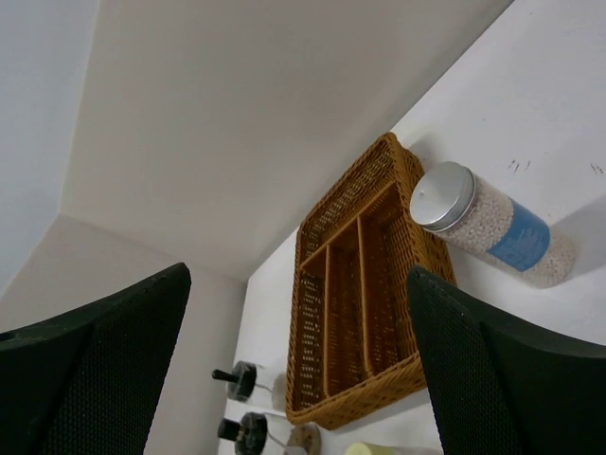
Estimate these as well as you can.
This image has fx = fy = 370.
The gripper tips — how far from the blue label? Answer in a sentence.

The gap between the jaw tips and the blue label is about 9.2 inches.

